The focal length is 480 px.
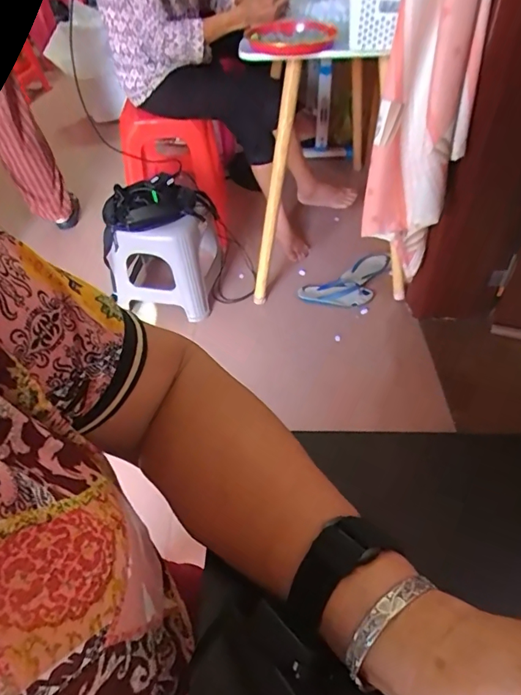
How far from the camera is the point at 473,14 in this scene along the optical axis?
844mm

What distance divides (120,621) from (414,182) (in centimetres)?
116.5

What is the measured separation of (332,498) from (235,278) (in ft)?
4.91

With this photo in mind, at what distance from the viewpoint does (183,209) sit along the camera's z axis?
4.586 feet

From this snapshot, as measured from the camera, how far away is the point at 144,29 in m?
1.26

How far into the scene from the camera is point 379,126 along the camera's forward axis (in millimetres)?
1120

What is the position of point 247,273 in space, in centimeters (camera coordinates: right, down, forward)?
(-4.4, -25.9, 168.3)

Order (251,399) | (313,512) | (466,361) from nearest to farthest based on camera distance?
(313,512)
(251,399)
(466,361)

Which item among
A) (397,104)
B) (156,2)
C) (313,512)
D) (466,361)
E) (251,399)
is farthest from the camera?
(466,361)

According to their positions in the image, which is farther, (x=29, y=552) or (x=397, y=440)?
(x=397, y=440)

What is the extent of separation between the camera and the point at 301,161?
1699 millimetres

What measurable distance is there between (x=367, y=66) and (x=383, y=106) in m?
0.69

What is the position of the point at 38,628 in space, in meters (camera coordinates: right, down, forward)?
(-0.088, 0.112, 0.192)

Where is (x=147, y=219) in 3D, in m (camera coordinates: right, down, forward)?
(-0.326, -0.367, 1.389)

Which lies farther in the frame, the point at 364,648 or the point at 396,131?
the point at 396,131

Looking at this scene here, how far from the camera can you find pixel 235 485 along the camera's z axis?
0.27 metres

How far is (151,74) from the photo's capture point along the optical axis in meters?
1.37

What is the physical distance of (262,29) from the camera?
1.21 metres

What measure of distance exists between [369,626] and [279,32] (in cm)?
128.6

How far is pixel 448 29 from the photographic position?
0.92 meters

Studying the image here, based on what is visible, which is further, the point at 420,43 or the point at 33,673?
the point at 420,43

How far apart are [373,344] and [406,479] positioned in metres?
1.07
